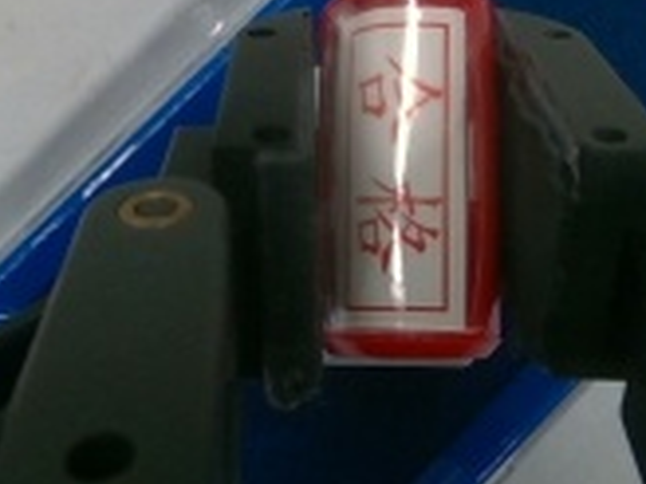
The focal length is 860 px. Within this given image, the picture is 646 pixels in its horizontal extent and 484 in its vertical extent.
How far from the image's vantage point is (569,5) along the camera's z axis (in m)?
0.145

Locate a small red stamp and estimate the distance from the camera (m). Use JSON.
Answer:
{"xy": [403, 175], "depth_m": 0.101}

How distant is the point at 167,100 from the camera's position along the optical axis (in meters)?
0.147

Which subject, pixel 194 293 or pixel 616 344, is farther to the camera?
pixel 616 344

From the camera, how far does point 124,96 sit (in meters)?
0.166

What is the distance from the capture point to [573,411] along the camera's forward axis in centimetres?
15.4

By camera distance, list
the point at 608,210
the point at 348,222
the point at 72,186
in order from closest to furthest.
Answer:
the point at 608,210 → the point at 348,222 → the point at 72,186

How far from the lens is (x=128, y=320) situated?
6.7cm

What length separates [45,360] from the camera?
63 millimetres

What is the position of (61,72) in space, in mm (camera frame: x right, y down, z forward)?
(-52, -34, 168)

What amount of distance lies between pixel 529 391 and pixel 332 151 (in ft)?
0.195

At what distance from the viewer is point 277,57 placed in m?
0.102

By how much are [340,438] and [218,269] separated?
7.8cm

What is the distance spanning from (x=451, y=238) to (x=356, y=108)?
1.9 cm

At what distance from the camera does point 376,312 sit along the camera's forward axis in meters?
0.102

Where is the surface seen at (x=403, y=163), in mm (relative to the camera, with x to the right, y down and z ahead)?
(10, -10, 101)

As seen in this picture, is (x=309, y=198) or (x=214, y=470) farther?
(x=309, y=198)
